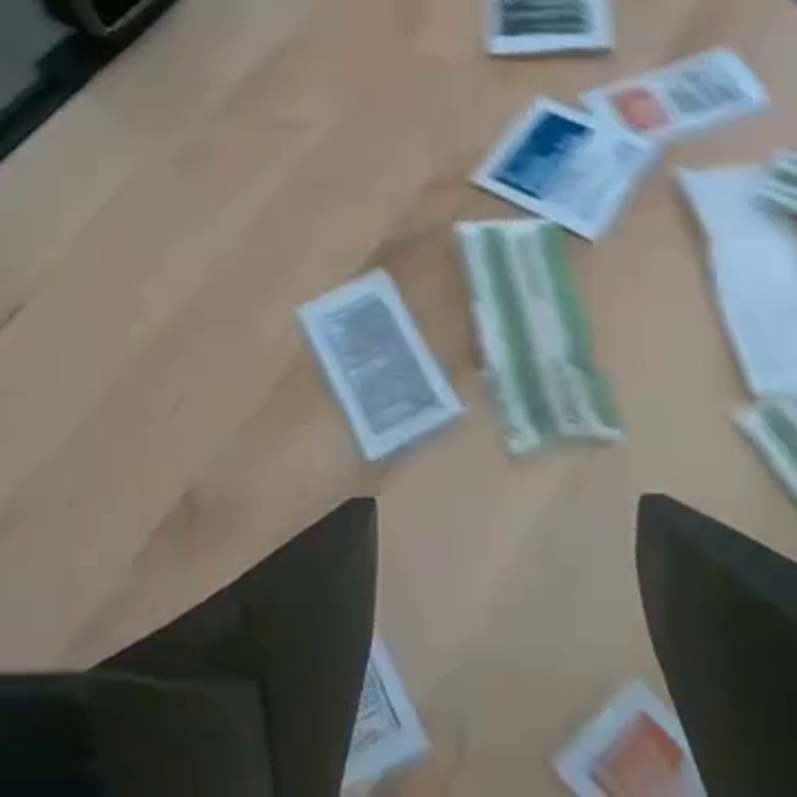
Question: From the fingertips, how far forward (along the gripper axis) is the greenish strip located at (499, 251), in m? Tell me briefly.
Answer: About 0.145 m.

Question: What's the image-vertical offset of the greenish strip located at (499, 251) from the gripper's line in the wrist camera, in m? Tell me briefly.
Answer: Around 0.019 m up, I think.

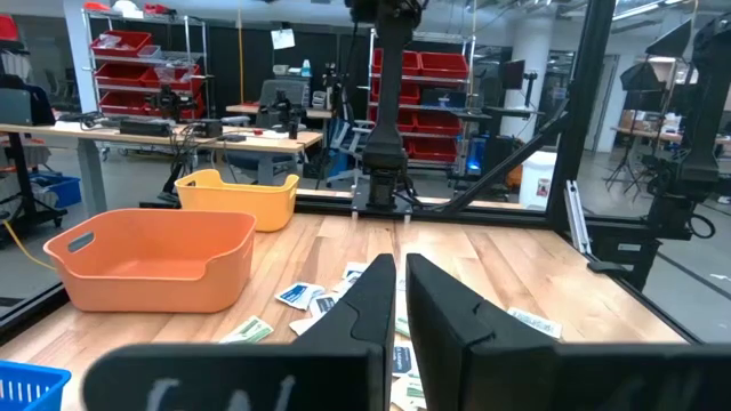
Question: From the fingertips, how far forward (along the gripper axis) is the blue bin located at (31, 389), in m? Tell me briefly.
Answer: About 0.100 m.

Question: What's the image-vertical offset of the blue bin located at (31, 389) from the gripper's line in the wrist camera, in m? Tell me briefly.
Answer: Around 0.150 m down, I think.

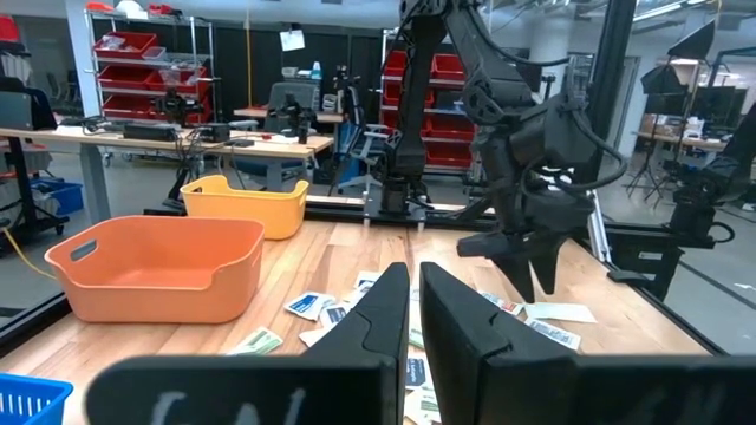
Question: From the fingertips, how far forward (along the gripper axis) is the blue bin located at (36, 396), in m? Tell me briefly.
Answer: About 0.100 m.

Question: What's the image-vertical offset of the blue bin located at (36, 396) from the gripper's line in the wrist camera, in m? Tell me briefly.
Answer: Around 0.144 m down, I think.

